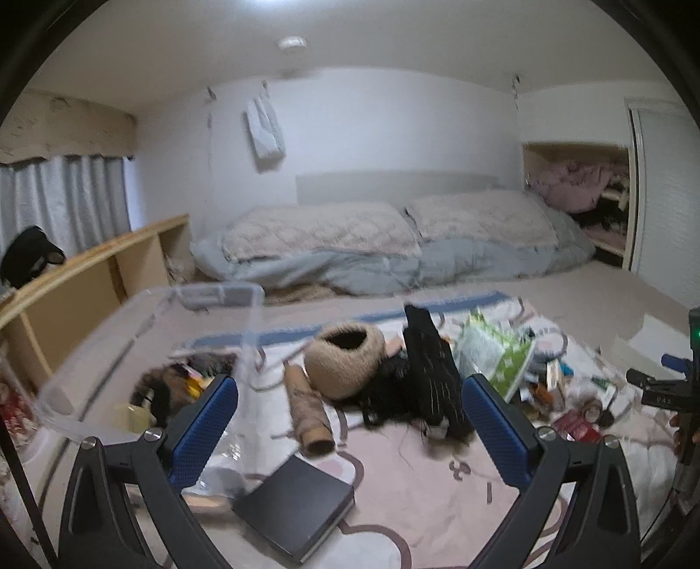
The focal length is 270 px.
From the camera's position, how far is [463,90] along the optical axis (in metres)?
1.061

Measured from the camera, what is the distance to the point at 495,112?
1.131 metres

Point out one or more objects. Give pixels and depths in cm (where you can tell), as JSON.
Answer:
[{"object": "clear plastic storage bin", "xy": [145, 332]}, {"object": "brown cardboard tube", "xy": [308, 414], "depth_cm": 37.6}, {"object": "tan fuzzy hat", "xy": [345, 363], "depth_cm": 41.1}, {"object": "pink patterned sheet", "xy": [416, 494], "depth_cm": 26.6}, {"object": "black fringed garment", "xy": [431, 385], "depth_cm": 34.6}, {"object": "flat black notebook", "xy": [293, 507], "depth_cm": 22.5}]

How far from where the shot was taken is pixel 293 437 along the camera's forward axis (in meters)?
0.380

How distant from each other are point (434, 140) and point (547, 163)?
0.924m

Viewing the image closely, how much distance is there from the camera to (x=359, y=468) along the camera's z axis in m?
0.318

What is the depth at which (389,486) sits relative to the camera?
0.285m

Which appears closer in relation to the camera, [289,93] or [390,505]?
[390,505]

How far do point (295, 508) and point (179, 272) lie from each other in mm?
1199

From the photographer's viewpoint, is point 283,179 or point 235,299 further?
point 283,179

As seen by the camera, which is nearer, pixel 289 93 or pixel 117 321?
pixel 117 321

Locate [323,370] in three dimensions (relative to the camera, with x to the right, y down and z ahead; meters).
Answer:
(-0.039, 0.117, 0.430)

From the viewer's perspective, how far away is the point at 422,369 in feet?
1.252

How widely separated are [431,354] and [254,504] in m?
0.355

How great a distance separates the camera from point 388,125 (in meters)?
1.122

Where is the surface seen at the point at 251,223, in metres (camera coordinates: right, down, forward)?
(-0.348, -0.279, 0.906)

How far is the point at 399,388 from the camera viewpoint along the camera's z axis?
0.391 metres

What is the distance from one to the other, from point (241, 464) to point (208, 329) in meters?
0.542
